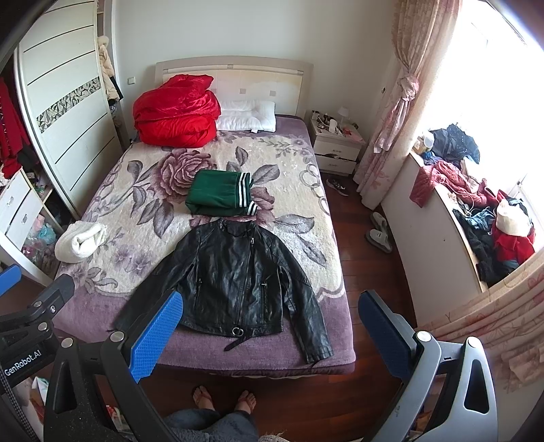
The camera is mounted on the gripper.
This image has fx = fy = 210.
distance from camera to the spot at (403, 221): 106.1 cm
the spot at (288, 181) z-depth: 91.7 cm
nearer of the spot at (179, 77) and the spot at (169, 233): The spot at (169, 233)
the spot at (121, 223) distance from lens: 69.7 cm
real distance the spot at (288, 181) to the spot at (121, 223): 74.4 cm
